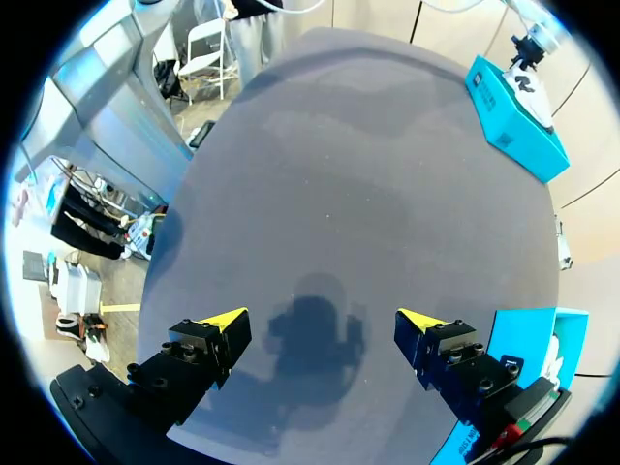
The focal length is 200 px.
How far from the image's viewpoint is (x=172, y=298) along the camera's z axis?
0.869ft

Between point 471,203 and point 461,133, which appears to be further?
point 461,133

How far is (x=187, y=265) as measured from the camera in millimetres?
280

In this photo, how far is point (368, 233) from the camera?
0.965 feet

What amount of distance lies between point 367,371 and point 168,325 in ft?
1.097

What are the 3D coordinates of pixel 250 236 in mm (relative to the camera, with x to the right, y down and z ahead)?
(-110, -2, 293)

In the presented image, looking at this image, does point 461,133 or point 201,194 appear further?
point 461,133

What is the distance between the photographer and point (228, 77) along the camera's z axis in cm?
147.7

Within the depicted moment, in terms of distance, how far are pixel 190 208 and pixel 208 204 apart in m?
0.041

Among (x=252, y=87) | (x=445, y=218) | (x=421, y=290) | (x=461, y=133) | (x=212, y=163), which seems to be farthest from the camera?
(x=252, y=87)

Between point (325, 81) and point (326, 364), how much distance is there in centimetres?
58.0

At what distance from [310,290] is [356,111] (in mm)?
356

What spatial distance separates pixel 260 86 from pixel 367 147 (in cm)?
33.1

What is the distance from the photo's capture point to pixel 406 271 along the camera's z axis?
0.279 m

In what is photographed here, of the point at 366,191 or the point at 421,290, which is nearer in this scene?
the point at 421,290

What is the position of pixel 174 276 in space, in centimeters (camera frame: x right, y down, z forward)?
(-25.2, 6.5, 27.5)

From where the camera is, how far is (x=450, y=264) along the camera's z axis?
28.1 centimetres

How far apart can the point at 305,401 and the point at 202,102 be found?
2.354 meters

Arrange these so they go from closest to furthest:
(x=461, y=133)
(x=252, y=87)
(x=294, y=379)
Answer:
1. (x=294, y=379)
2. (x=461, y=133)
3. (x=252, y=87)

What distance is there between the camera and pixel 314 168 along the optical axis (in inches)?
12.72

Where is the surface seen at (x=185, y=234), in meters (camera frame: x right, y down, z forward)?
(-0.238, -0.006, 0.293)

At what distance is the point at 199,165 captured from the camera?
0.329m

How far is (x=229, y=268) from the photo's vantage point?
0.280 m
